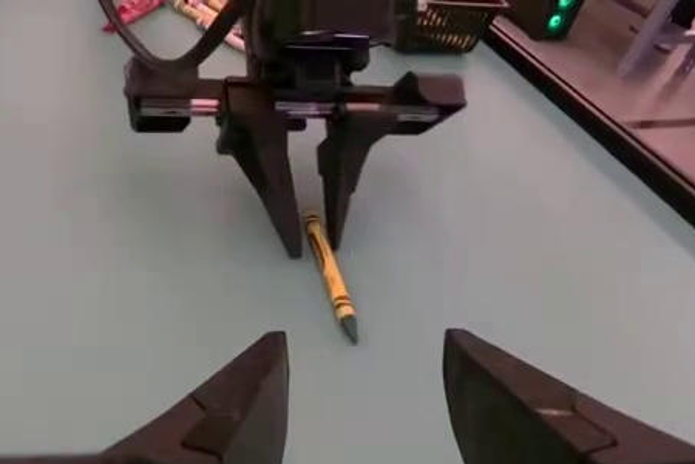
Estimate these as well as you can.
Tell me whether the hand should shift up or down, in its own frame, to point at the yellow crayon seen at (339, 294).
Down
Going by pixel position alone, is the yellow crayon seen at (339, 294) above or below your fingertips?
Above
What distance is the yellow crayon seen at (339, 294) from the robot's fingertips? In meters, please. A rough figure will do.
Approx. 0.14m
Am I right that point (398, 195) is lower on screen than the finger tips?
No
